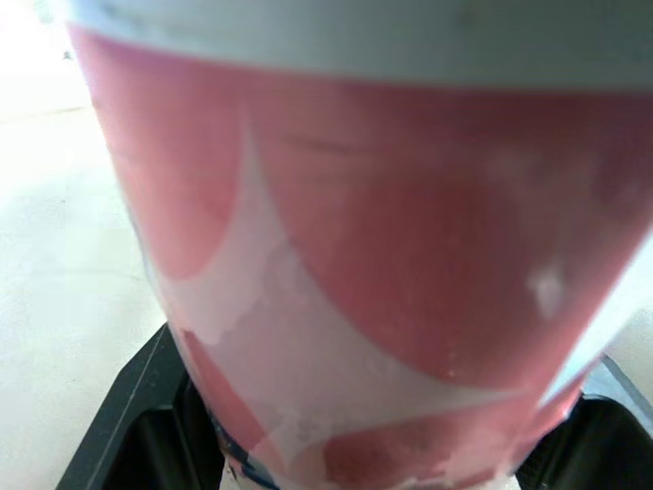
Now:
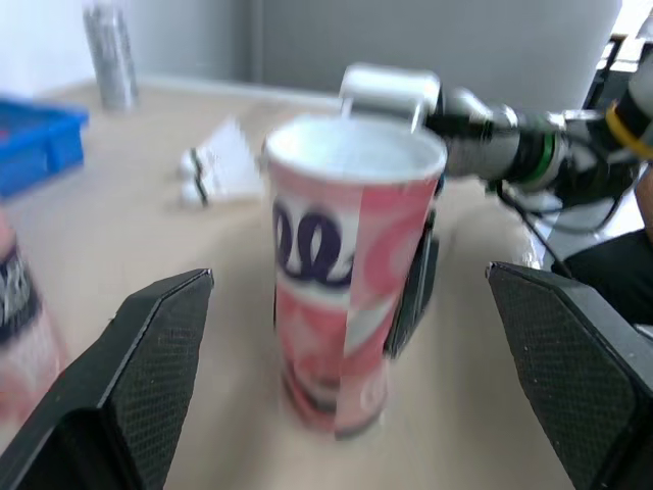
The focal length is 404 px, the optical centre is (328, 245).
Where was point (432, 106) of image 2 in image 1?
out of view
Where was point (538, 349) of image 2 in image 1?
on the gripper
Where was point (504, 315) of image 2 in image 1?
on the gripper
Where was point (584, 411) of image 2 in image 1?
on the gripper
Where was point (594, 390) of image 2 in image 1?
on the gripper
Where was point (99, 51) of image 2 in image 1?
out of view
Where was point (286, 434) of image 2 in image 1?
out of view
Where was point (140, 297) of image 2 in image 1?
on the gripper
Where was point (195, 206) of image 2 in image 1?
out of view
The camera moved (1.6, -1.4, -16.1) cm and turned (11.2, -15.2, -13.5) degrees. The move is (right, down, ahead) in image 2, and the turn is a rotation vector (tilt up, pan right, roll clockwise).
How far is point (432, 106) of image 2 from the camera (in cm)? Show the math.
Same point in image 1: out of view, so can't triangulate
Depth by eye ≈ 19.4 cm
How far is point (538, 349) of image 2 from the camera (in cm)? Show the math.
Same point in image 1: it moves with the camera, so can't triangulate
Depth by eye ≈ 8.0 cm
